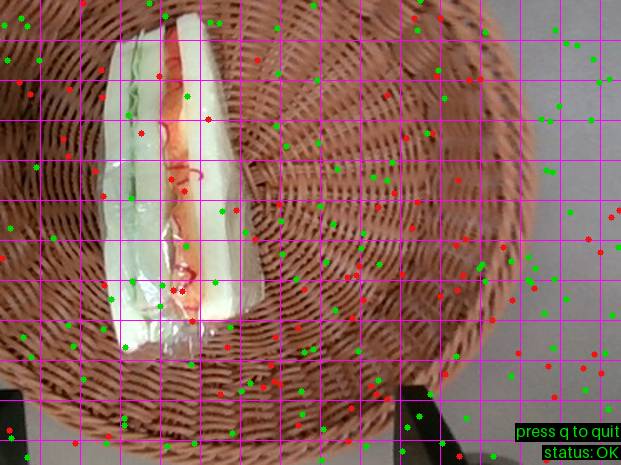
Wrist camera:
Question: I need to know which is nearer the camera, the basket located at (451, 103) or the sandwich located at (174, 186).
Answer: The sandwich

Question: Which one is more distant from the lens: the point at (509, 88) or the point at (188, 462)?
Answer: The point at (188, 462)

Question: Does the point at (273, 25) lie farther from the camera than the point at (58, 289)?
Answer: No

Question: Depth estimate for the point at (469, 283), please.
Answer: ~32.0 cm

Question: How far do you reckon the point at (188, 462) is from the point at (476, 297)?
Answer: ~17.6 cm

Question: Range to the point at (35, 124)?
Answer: ~32.7 cm

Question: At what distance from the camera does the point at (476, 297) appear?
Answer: ~31.2 cm

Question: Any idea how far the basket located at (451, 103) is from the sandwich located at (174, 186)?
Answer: ~14.1 cm

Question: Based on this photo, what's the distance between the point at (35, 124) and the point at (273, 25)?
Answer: ~13.7 cm

